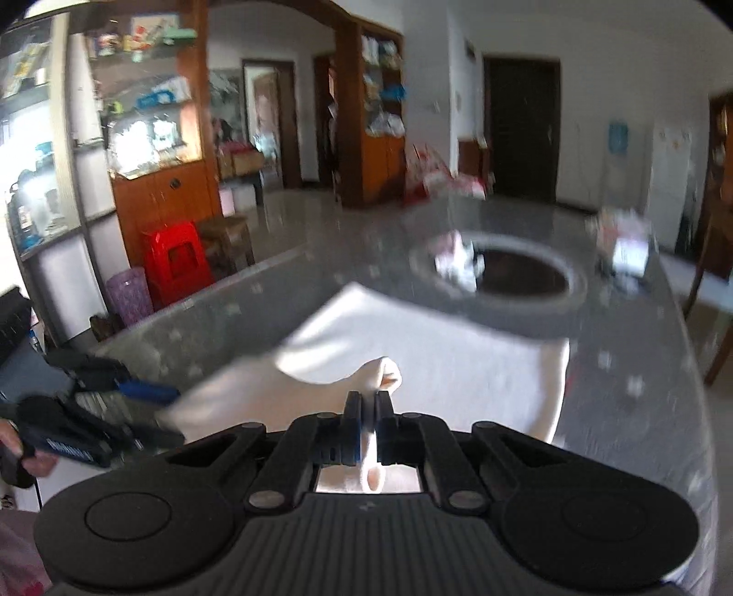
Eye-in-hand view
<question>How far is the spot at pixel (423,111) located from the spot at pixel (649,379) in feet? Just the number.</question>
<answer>12.7</answer>
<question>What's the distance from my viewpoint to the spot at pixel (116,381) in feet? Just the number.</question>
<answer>0.8</answer>
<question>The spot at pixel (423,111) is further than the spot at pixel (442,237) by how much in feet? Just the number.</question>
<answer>8.6</answer>
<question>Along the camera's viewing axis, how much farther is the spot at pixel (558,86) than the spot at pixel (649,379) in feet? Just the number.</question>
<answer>8.7</answer>
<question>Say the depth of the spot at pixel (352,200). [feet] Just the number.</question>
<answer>11.4</answer>
